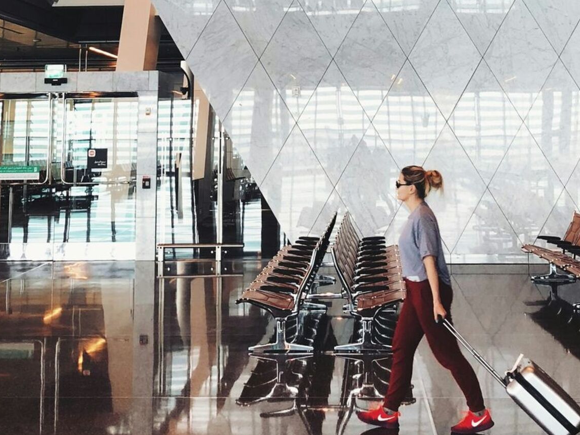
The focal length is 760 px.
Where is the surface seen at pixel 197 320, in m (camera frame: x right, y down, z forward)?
(-0.86, 0.95, 7.11)

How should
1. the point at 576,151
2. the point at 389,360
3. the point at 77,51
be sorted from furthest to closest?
the point at 77,51
the point at 576,151
the point at 389,360

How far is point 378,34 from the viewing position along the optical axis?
10.9m

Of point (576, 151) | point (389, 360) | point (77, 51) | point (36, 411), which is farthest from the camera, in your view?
point (77, 51)

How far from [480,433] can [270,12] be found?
816 centimetres

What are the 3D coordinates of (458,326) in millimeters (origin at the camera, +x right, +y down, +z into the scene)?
(1505, 970, 6790)

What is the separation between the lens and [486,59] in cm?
1078

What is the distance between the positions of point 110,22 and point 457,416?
1311 cm

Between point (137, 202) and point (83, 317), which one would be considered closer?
point (83, 317)

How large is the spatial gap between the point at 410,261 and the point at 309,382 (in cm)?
144

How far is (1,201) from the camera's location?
1154 cm

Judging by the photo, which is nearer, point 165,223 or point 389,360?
point 389,360

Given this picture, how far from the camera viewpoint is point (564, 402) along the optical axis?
150 inches

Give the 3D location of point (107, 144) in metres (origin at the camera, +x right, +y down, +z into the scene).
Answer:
(-2.77, -1.11, 11.58)

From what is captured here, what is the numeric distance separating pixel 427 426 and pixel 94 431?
1800 mm

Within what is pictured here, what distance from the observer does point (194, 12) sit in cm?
1112

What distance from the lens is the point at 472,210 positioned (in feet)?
35.8

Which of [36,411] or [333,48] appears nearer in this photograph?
[36,411]

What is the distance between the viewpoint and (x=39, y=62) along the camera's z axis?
1892 centimetres

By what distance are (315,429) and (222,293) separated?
4.60 m

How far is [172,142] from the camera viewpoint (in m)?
11.6

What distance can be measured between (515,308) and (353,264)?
5.75 ft

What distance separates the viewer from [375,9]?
1089 cm
